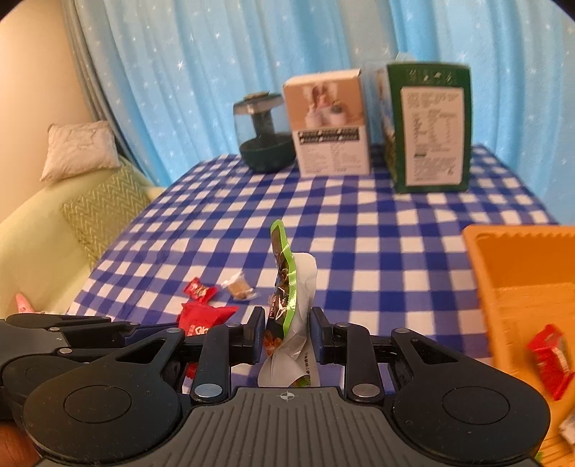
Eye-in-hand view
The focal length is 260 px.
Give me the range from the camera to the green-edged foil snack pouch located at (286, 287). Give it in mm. 139mm
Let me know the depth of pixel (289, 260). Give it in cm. 14.3cm
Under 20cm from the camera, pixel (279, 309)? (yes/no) yes
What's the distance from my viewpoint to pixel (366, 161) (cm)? 44.7cm
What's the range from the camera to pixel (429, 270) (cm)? 26.9cm
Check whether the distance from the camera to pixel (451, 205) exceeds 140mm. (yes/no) yes
